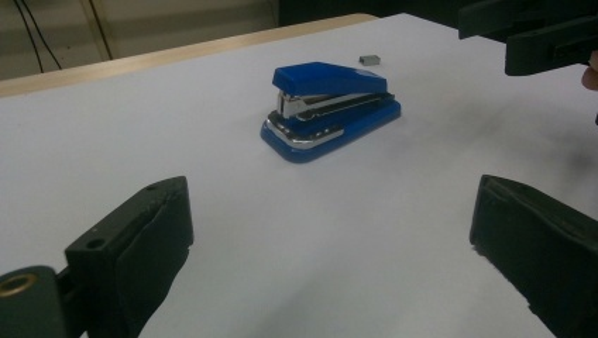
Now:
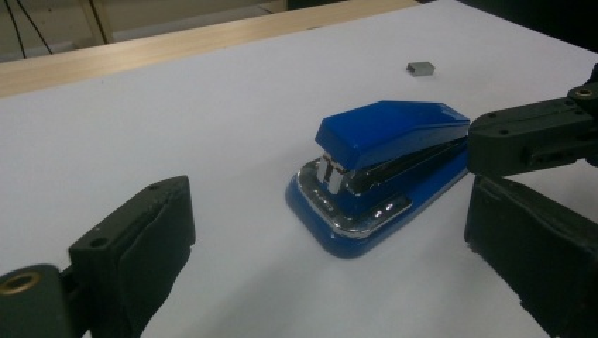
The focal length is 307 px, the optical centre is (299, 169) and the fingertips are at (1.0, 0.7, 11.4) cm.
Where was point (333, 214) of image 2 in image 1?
[289, 134]
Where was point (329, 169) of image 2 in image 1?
[282, 102]
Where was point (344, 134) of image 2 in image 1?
[286, 74]
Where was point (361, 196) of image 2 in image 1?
[307, 122]
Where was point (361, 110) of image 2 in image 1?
[301, 65]
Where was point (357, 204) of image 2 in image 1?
[305, 128]
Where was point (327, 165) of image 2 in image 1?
[281, 100]
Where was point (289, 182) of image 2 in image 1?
[262, 125]
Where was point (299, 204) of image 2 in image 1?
[269, 136]
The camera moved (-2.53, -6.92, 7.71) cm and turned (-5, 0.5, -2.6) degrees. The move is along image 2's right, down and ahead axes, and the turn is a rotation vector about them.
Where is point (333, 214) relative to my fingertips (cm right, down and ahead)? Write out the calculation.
In image 1: (289, 134)
Lens distortion: small
With the camera's turn undone = (289, 134) rotated by (5, -0.5, 2.6) degrees = (288, 106)
Disparity in y = 106 - 214 = -108 px
Pixels from centre = 106 - 169 = -63 px
Depth = (focal length · move down - pixels from centre · move ahead) / disparity = (307 · (-6.92) - (-63) · 7.71) / (-108) = (-2124.44 - (-485.73)) / (-108) = -1638.71 / (-108) = 15.2 cm
Right of the camera = (x - centre x) · depth / focal length = (333 - 299) · 15.2 / 307 = 1.7 cm
Down from the camera = (y - centre y) · depth / focal length = (214 - 169) · 15.2 / 307 = 2.2 cm
Offset = (right, down, depth) - fingertips = (1.7, 2.2, 15.2) - (1.0, 0.7, 11.4) = (0.7, 1.5, 3.8) cm
If I closed now, would that point be between the fingertips? no
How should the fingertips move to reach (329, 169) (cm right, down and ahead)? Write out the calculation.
In image 1: (282, 102)
Lens distortion: small
With the camera's turn undone = (282, 102) rotated by (5, -0.5, 2.6) degrees = (283, 72)
Disparity in y = 72 - 169 = -97 px
Pixels from centre = 72 - 169 = -97 px
Depth = (focal length · move down - pixels from centre · move ahead) / disparity = (307 · (-6.92) - (-97) · 7.71) / (-97) = (-2124.44 - (-747.87)) / (-97) = -1376.57 / (-97) = 14.2 cm
Right of the camera = (x - centre x) · depth / focal length = (329 - 299) · 14.2 / 307 = 1.4 cm
Down from the camera = (y - centre y) · depth / focal length = (169 - 169) · 14.2 / 307 = 0.0 cm
Offset = (right, down, depth) - fingertips = (1.4, 0.0, 14.2) - (1.0, 0.7, 11.4) = (0.4, -0.7, 2.8) cm
If I closed now, would that point be between the fingertips? no
